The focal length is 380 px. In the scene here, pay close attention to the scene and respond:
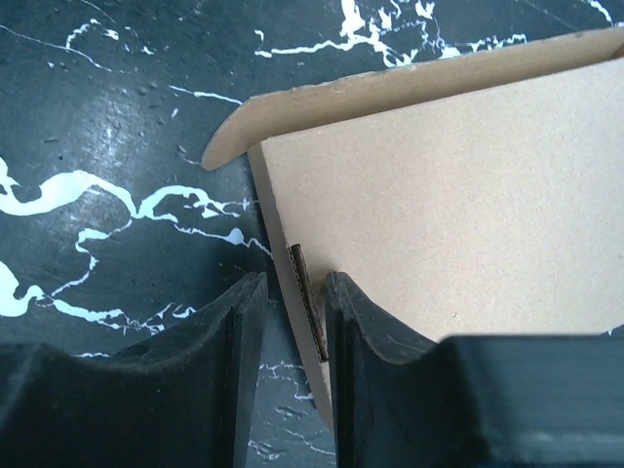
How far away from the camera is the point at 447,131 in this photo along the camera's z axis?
0.17 meters

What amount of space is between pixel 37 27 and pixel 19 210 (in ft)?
0.23

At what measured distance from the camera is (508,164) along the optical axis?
177mm

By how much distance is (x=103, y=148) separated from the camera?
152 mm

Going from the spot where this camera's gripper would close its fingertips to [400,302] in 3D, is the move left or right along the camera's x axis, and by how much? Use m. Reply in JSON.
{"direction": "right", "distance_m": 0.047}

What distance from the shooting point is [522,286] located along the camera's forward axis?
7.36 inches

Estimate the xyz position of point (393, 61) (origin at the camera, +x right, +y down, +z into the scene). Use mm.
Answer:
(38, -83, 180)

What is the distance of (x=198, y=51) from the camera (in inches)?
6.20

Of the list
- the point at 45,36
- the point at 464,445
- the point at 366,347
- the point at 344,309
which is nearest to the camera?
the point at 464,445

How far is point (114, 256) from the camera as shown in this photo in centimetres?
15.8

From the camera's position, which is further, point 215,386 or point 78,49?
point 78,49

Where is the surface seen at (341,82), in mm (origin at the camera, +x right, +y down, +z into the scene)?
(13, -68, 168)

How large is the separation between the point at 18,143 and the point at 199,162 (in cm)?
6.7

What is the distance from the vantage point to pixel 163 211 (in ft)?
0.53

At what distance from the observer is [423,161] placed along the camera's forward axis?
0.546ft

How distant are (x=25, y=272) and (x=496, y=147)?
8.13 inches

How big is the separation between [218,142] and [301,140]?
3.6 cm

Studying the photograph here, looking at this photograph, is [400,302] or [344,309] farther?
[400,302]

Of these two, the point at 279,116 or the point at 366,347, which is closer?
the point at 366,347

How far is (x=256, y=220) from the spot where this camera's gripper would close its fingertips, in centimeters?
3.7

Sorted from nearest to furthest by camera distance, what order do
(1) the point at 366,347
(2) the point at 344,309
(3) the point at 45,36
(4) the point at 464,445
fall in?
(4) the point at 464,445 → (1) the point at 366,347 → (2) the point at 344,309 → (3) the point at 45,36

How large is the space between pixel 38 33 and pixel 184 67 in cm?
5.3

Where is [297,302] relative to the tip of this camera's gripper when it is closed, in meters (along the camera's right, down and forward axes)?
(0.002, 0.012, 0.020)

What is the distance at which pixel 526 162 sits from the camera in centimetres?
17.9

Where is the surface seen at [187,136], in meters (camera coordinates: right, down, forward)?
(-0.052, -0.043, 0.160)

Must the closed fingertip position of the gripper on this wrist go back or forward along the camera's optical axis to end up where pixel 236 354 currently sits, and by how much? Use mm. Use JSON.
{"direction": "back", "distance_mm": 50}

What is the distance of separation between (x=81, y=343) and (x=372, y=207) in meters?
0.14
